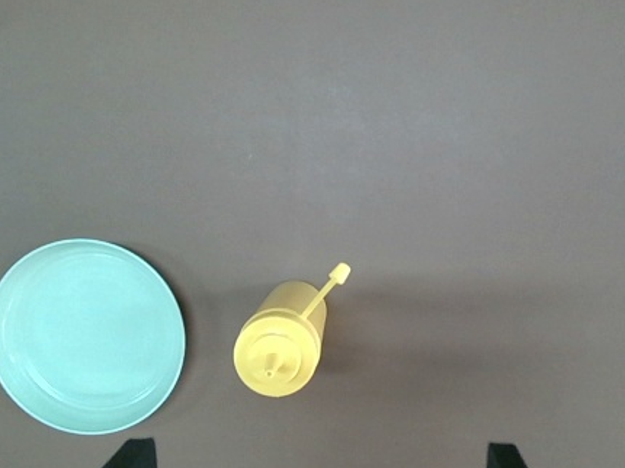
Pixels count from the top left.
Operator: Is the yellow squeeze bottle beyond where the jaws end up after a 10 cm advance along their pointing direction? (Y/N)
Robot: Y
Operator: Should the hand be moved left or right to match up with the yellow squeeze bottle?
Robot: left
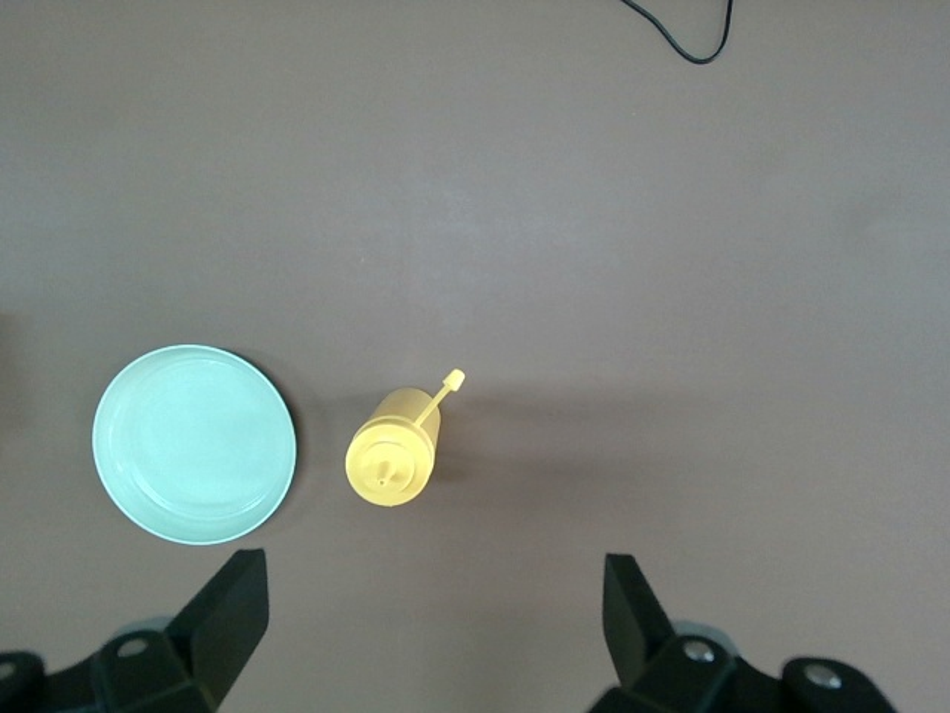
Operator: Is the yellow squeeze bottle beyond where the jaws end up after a 10 cm advance along their pointing direction? (Y/N)
Robot: Y
Operator: Should the hand be moved left or right to match up with the yellow squeeze bottle?
Robot: left
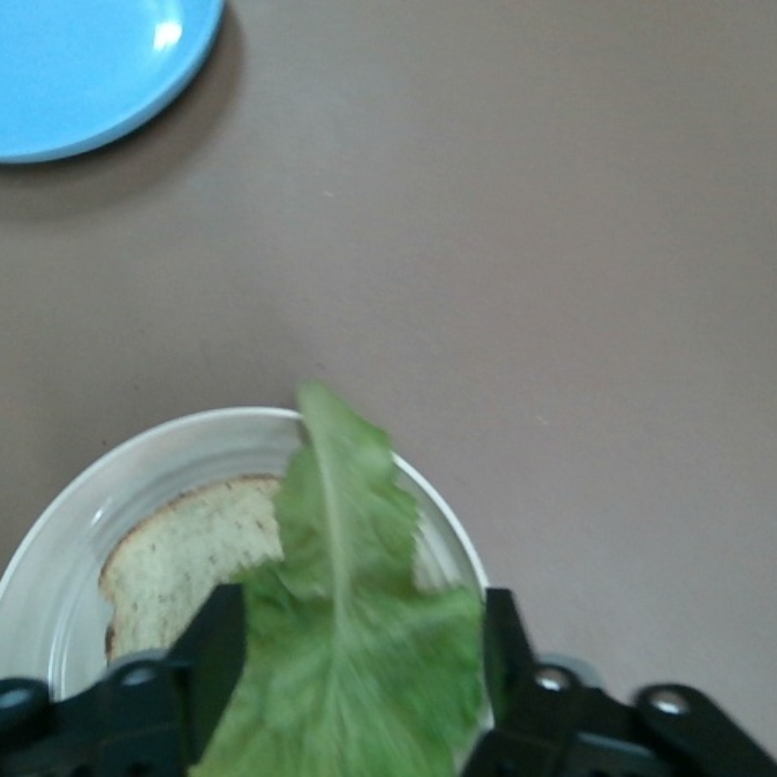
Operator: Is the lettuce leaf beyond where the jaws end up after a 4.7 cm advance along their pointing direction? (Y/N)
Robot: Y
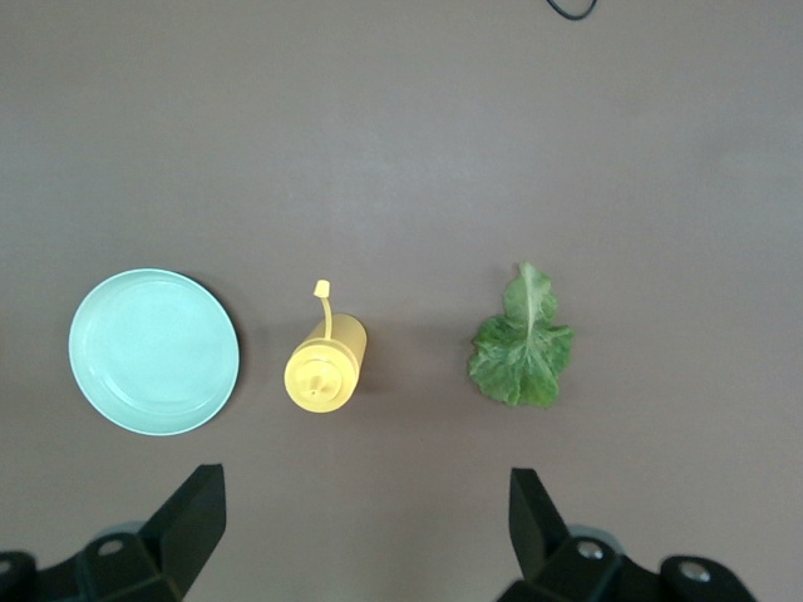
Operator: Is the yellow squeeze bottle beyond where the jaws end up after a 40 cm advance along their pointing direction? (Y/N)
Robot: N
